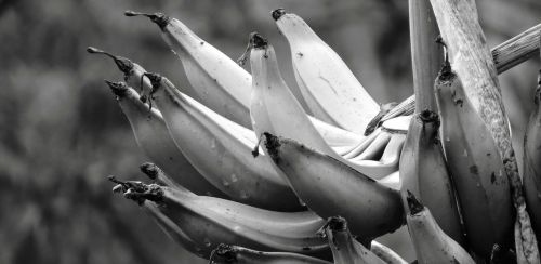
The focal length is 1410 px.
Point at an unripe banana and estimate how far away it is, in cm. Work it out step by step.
Location: (225, 78)
Opposite edges: (126, 13), (348, 145)
Apparent size = sqrt((348 - 126)**2 + (145 - 13)**2) = 258 px
Actual size ~ 18.4 cm
Depth = focal length * actual size / apparent size = 1410 * 18.4 / 258 = 100.6 cm
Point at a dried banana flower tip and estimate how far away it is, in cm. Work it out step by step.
Location: (153, 17)
Opposite edges: (124, 11), (170, 20)
Apparent size = sqrt((170 - 124)**2 + (20 - 11)**2) = 47 px
Actual size ~ 3.2 cm
Depth = focal length * actual size / apparent size = 1410 * 3.2 / 47 = 96.0 cm
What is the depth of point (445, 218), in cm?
85.7
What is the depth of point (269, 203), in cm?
90.5
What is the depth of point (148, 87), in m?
0.927
